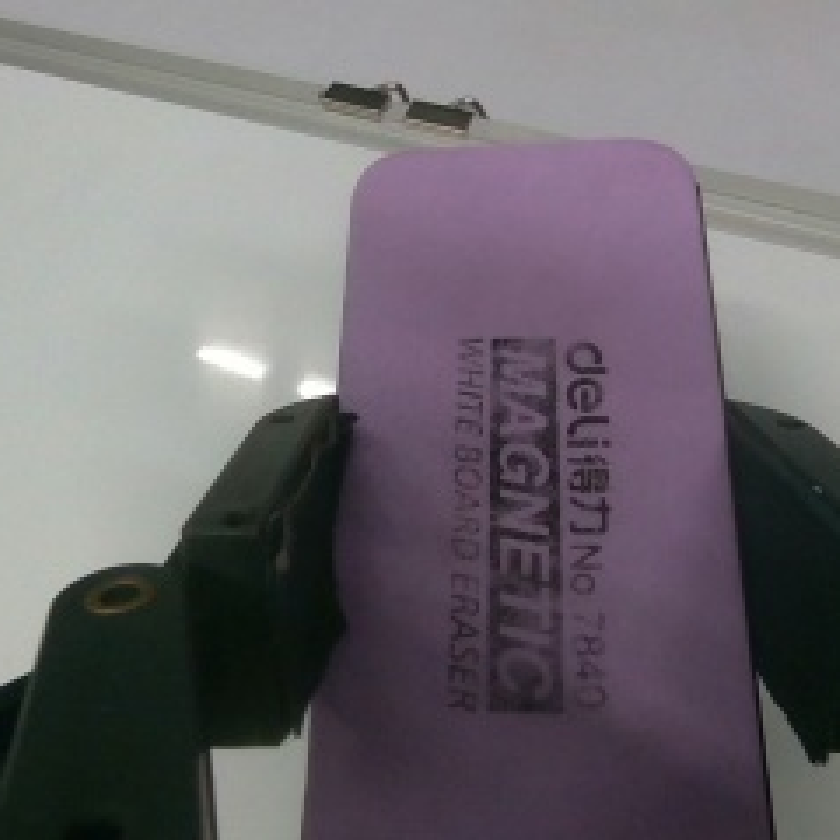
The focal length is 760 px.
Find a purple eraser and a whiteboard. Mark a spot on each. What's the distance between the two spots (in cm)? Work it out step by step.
Purple eraser: pixel (537, 705), depth ~ 7.9 cm
Whiteboard: pixel (1, 232), depth ~ 20.8 cm
Gap across the image ~ 15.5 cm
Depth gap = 20.8 - 7.9 = 12.9 cm
Total distance = sqrt(gap across the image**2 + depth gap**2) = sqrt(15.5**2 + 12.9**2) = 20.2 cm
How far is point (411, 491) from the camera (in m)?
0.088
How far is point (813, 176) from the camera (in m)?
0.196
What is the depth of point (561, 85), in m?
0.220
